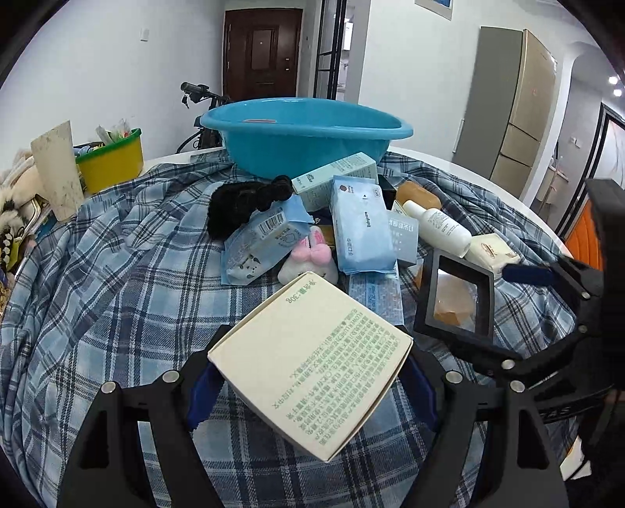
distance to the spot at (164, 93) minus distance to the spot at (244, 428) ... 89 cm
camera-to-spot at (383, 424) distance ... 12 cm
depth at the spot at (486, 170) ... 133 cm
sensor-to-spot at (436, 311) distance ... 16 cm
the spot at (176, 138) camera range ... 136 cm
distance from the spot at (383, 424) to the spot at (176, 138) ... 190 cm
